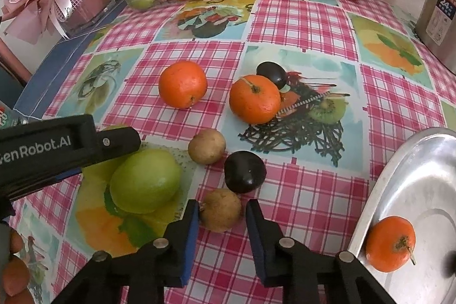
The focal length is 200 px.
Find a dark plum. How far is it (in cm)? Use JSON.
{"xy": [245, 171], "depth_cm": 11.9}
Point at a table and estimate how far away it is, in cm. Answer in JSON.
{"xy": [303, 198], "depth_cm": 12.4}
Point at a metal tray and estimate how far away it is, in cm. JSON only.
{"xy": [382, 184], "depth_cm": 8.6}
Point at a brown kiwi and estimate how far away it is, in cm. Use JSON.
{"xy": [221, 209], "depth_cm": 11.0}
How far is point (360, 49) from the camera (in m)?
0.161
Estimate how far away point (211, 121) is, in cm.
16.0
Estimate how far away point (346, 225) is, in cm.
11.1
